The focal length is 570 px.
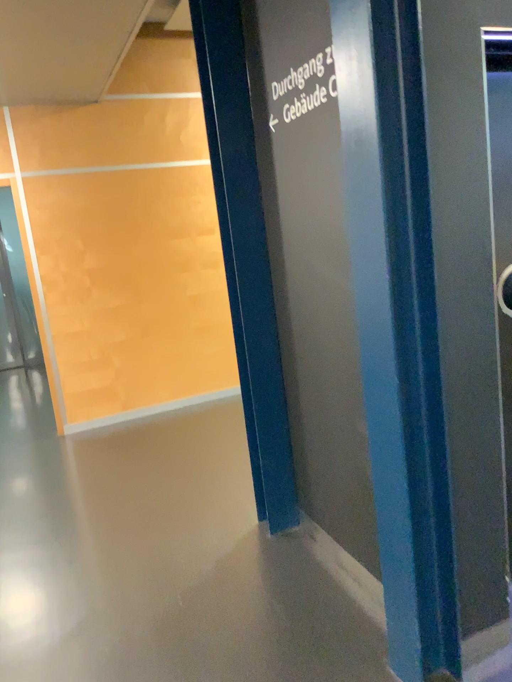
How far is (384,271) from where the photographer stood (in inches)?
57.3

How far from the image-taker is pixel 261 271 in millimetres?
2555

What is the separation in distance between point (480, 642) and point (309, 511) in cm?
98

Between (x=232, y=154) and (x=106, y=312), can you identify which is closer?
(x=232, y=154)

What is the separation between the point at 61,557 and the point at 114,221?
109 inches

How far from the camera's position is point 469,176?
1595 millimetres

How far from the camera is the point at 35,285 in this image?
4445mm

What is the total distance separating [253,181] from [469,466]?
144 centimetres

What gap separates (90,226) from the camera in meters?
4.57

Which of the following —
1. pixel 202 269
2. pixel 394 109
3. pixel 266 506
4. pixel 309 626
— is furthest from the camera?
pixel 202 269

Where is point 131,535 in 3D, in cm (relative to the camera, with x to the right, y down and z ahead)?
(-62, 100, 281)

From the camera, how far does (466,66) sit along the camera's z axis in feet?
5.05

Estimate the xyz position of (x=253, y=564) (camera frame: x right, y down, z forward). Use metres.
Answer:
(-0.01, 1.00, 2.43)

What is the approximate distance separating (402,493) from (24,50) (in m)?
3.05

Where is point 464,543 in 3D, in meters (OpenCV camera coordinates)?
(0.65, 0.65, 1.76)

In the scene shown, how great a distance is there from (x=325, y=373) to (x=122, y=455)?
218cm

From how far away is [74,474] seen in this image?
3658mm

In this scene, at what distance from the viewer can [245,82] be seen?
7.66 feet

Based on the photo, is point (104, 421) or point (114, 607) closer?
point (114, 607)

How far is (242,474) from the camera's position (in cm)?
335

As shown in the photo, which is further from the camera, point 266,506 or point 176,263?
point 176,263

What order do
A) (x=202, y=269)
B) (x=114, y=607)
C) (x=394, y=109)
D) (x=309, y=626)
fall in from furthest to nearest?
(x=202, y=269) > (x=114, y=607) > (x=309, y=626) > (x=394, y=109)

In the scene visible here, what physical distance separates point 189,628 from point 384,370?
1284mm
